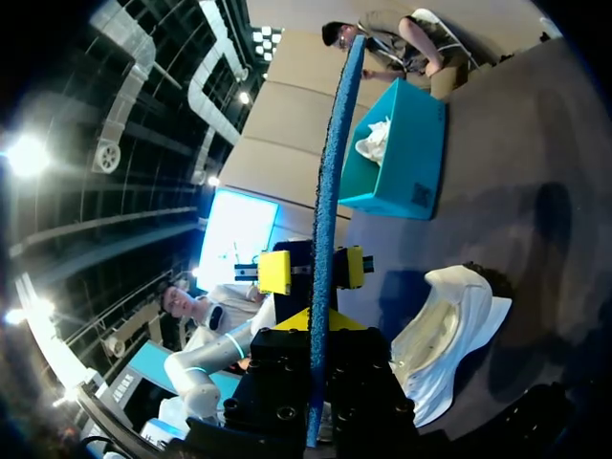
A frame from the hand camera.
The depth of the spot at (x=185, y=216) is 5.0m.
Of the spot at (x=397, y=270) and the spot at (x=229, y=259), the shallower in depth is the spot at (x=397, y=270).
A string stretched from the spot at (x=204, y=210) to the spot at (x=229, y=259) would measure 4.6m.
